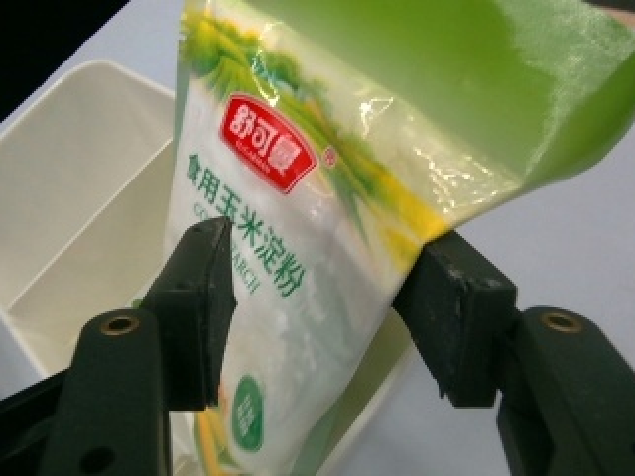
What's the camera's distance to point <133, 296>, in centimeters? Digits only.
25.6
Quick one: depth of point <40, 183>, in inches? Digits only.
9.6
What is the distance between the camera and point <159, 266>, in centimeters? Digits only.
26.0
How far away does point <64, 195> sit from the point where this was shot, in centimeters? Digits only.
25.6
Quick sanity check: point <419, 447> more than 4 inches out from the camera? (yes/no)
yes
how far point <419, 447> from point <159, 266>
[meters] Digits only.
0.174
